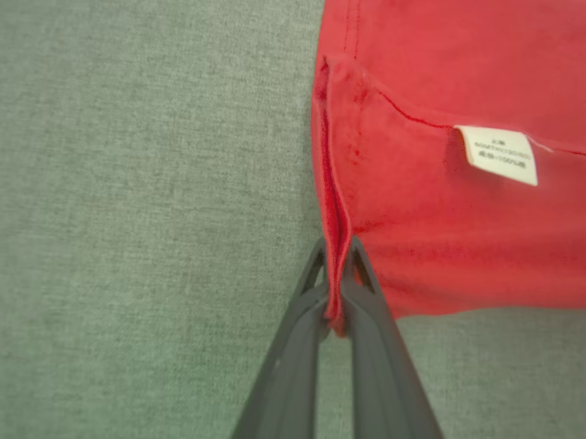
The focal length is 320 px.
Please tell me the depth of the surface at column 229, row 17 as seen from the camera. (Unit: inches)
=> roughly 5.9 inches
Distance of the surface at column 495, row 223 from camera < 9 inches? Answer yes or no.
=> yes
depth from camera for the surface at column 535, row 222
(Unit: inches)
=> roughly 4.8 inches
Please report the distance between the lens and the surface at column 334, row 379. (Unit: inches)
=> roughly 4.3 inches
